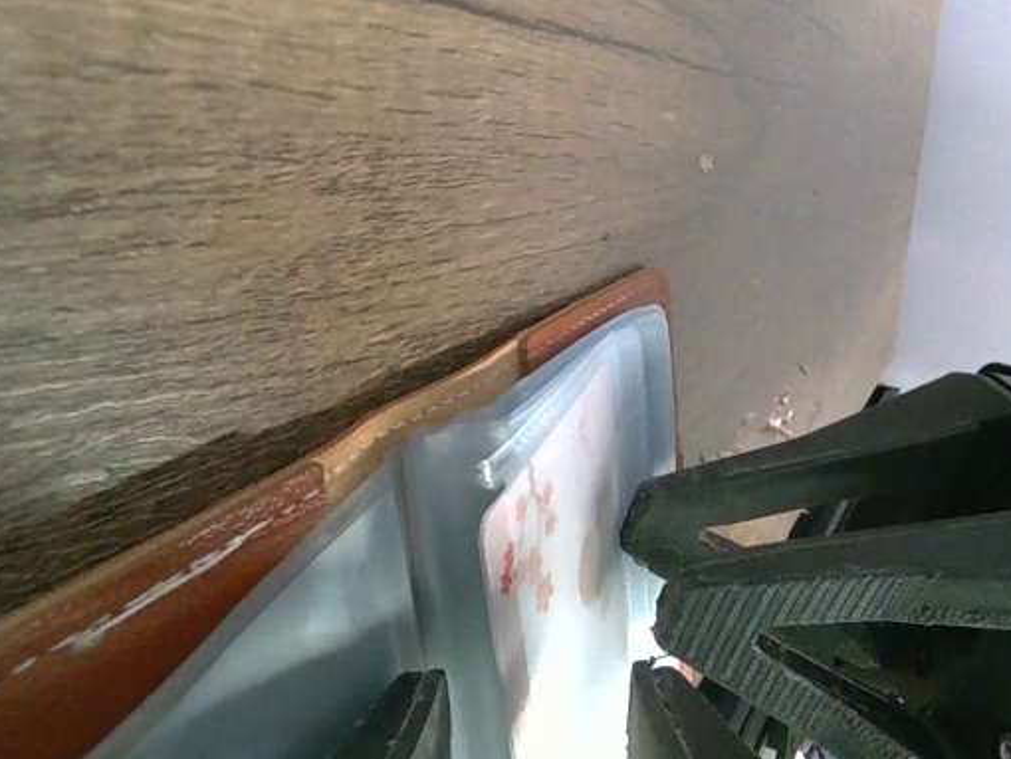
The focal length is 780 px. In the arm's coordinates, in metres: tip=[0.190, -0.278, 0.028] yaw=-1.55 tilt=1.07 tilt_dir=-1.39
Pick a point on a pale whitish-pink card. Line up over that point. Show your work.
Pale whitish-pink card: pixel (556, 563)
Going straight down, the gripper lands at: (477, 694)
Gap right in the image ~ 0.023 m
Gap up in the image ~ 0.009 m
Image right, in the arm's axes = (cos(yaw), sin(yaw)) = (cos(-1.55), sin(-1.55)) = (0.021, -1.000)
Image up, in the arm's axes = (-sin(yaw), cos(yaw)) = (1.000, 0.021)
Move = gap right * image right + gap up * image up = 0.023 * (0.021, -1.000) + 0.009 * (1.000, 0.021) = (0.009, -0.023) m
Goal = tip + move = (0.190, -0.278) + (0.009, -0.023) = (0.199, -0.301) m
Length of the move = sqrt(0.009**2 + (-0.023)**2) = 0.025 m
Lined up before moving (within 0.02 m)? 0.025 >= 0.02, so no
